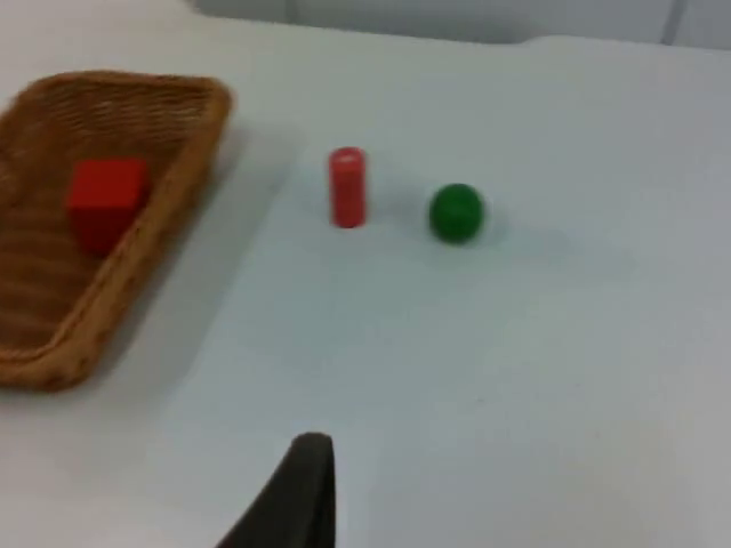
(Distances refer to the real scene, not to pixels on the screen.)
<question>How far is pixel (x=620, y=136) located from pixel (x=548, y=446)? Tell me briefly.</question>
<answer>From pixel (x=620, y=136) to pixel (x=548, y=446) it is 32.2 centimeters.</answer>
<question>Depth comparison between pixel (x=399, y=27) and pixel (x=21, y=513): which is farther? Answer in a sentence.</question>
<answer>Of the pair pixel (x=399, y=27) and pixel (x=21, y=513), the one farther out is pixel (x=399, y=27).</answer>
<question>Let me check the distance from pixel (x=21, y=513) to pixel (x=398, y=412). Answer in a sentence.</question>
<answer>Pixel (x=398, y=412) lies at a distance from pixel (x=21, y=513) of about 22.9 centimeters.</answer>
